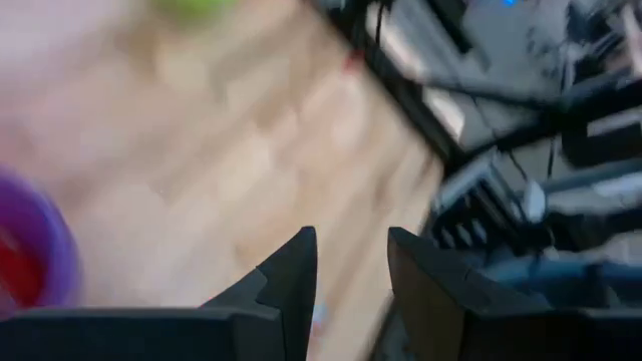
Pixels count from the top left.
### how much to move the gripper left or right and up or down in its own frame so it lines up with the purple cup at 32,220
Left by 20.9 centimeters, down by 4.3 centimeters

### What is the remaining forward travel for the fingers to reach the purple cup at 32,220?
10.0 centimeters

